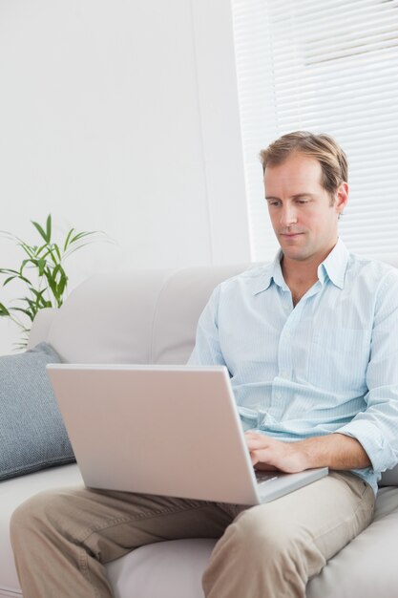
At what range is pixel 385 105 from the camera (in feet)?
10.1

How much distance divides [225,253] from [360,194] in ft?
1.98

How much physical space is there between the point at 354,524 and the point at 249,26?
7.52ft

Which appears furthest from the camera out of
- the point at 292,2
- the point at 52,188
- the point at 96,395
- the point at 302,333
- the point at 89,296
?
the point at 52,188

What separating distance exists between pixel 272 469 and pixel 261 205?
188cm

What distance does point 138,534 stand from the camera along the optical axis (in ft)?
5.68

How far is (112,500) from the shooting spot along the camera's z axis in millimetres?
1716

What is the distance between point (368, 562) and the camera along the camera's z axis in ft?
4.82

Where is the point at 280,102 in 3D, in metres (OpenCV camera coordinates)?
(0.32, -0.77, 3.32)

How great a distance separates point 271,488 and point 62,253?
104 inches

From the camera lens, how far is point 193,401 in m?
1.40

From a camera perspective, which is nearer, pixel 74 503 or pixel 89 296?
pixel 74 503

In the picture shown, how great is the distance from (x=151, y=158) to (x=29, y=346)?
1174mm

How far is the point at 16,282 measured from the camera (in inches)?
165

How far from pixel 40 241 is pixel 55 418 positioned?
1.85 m

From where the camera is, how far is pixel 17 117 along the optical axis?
13.5 feet

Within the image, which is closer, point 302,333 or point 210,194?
point 302,333

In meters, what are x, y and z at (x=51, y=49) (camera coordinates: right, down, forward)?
(-0.68, -1.15, 3.93)

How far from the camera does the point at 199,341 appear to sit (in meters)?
2.13

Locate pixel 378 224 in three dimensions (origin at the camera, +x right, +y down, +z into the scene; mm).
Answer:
(662, -273, 3137)

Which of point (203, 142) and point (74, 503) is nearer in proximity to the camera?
point (74, 503)

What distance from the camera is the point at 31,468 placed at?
2.33m

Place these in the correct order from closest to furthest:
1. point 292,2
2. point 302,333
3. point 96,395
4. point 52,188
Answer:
point 96,395 → point 302,333 → point 292,2 → point 52,188
